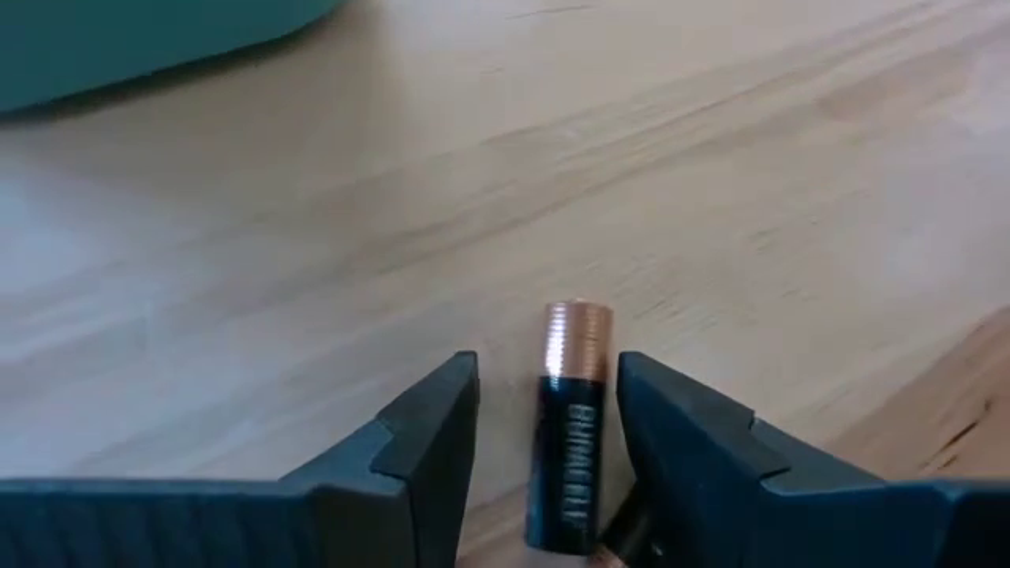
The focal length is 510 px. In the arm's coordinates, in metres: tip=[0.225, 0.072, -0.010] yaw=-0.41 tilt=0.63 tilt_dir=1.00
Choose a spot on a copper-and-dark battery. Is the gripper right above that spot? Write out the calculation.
Copper-and-dark battery: at (579, 321)
Spot straight below the gripper: (555, 377)
Gap right in the picture ≈ 0.005 m
Gap up in the picture ≈ 0.012 m
Picture right, in the arm's axes = (cos(yaw), sin(yaw)) = (cos(-0.41), sin(-0.41)) = (0.917, -0.399)
Picture up, in the arm's axes = (-sin(yaw), cos(yaw)) = (0.399, 0.917)
Move = gap right × picture right + gap up × picture up = 0.005 × (0.917, -0.399) + 0.012 × (0.399, 0.917) = (0.009, 0.009) m
Goal = tip + move = (0.225, 0.072) + (0.009, 0.009) = (0.234, 0.081) m
Distance to move = √(0.009² + 0.009²) = 0.013 m
Lined up (within 0.02 m)? 0.013 < 0.02, so yes
